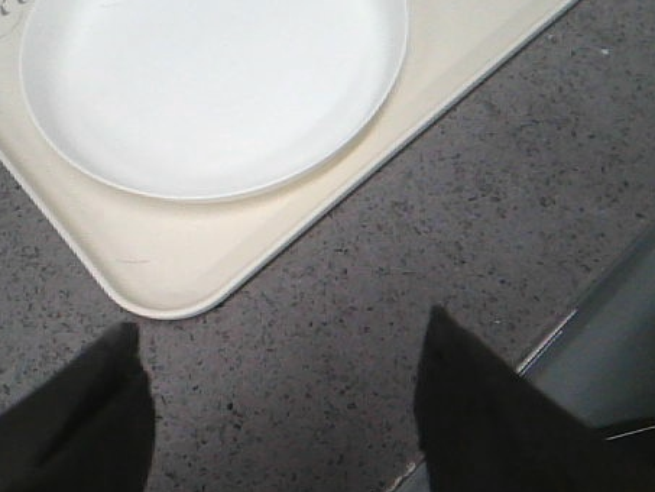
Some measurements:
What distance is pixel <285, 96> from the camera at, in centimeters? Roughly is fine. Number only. 33
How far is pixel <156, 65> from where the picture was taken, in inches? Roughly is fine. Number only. 13
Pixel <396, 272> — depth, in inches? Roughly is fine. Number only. 12
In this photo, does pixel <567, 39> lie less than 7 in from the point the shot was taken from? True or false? False
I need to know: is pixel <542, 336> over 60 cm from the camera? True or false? False
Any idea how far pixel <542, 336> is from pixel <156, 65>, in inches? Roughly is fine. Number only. 8
